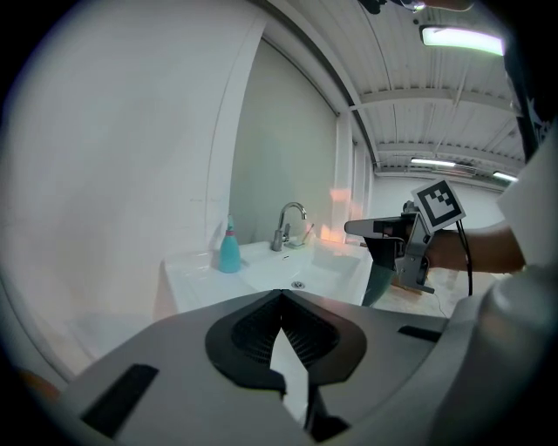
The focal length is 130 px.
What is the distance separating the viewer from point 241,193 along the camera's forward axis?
728mm

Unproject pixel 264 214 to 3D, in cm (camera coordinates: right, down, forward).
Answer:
(-10.0, -5.5, 87.2)

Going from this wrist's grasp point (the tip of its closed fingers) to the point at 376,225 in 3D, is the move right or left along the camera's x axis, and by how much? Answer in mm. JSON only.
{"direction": "right", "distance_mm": 148}

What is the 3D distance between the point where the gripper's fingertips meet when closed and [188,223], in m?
0.46

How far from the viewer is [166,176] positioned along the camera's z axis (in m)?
0.34

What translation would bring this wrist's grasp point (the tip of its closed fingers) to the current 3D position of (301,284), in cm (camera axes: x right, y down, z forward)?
(10.3, 26.2, 52.1)

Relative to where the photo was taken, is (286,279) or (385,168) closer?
(286,279)

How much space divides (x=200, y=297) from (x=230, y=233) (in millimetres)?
232

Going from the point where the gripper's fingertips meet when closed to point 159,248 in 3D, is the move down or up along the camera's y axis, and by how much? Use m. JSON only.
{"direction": "down", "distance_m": 0.035}

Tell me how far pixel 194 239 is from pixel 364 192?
12.994 feet

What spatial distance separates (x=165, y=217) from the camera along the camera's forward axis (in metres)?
0.36

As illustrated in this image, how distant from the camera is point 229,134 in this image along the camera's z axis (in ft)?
1.56

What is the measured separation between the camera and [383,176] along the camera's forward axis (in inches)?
158.33

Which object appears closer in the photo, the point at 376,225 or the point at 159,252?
the point at 376,225

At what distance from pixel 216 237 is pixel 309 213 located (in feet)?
3.23

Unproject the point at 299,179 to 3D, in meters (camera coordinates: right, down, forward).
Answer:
(0.175, -0.388, 1.117)

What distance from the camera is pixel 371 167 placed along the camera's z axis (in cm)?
353.0

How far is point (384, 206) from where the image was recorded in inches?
158.87

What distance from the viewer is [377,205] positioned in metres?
4.18

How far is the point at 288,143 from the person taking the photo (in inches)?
37.60

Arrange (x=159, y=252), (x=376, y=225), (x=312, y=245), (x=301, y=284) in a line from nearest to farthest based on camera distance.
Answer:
(x=376, y=225) → (x=159, y=252) → (x=301, y=284) → (x=312, y=245)

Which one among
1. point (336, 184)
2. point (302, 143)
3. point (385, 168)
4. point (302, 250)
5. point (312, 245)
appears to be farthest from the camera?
point (385, 168)

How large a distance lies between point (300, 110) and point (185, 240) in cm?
140.0

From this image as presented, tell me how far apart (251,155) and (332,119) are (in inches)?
67.95

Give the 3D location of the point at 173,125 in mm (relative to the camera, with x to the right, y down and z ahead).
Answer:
(-369, -341, 316)

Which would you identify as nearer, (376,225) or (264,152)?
(376,225)

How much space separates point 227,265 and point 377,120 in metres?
3.54
